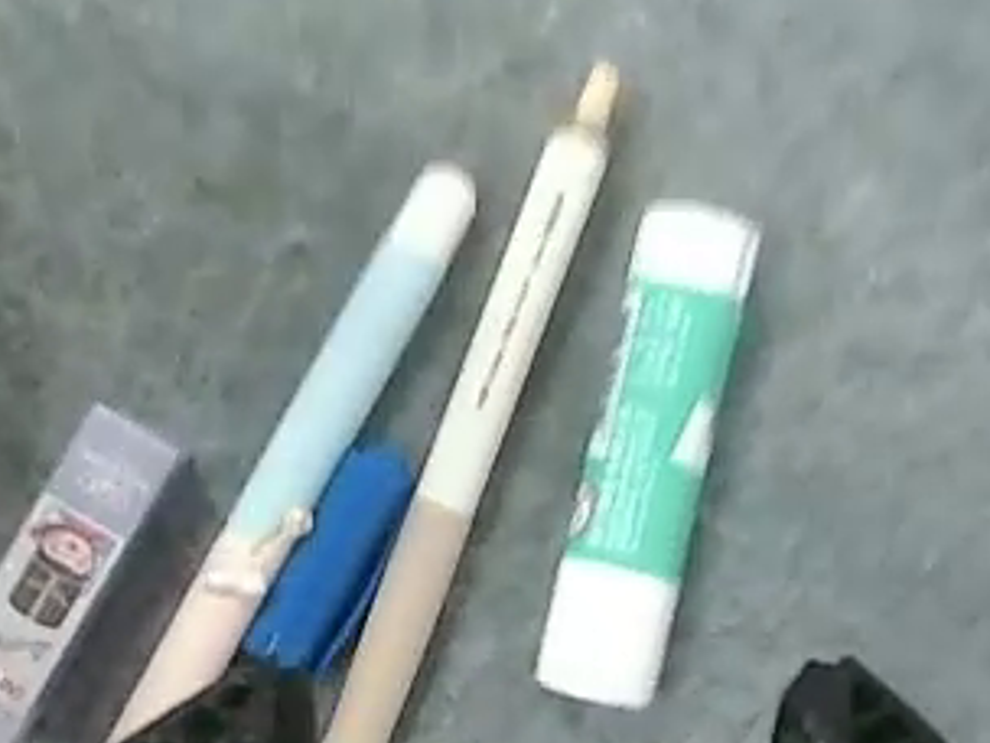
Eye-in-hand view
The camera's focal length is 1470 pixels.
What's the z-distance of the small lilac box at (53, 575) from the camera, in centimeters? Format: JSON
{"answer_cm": 23.6}
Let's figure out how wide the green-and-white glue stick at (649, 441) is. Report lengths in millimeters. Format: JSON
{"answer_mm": 19}
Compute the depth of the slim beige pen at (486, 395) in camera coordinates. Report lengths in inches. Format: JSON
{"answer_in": 9.4}
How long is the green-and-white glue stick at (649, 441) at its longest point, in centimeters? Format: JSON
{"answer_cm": 8.0}
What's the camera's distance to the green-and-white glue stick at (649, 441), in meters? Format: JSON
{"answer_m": 0.233}
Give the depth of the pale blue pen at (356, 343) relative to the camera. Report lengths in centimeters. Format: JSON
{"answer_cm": 24.0}
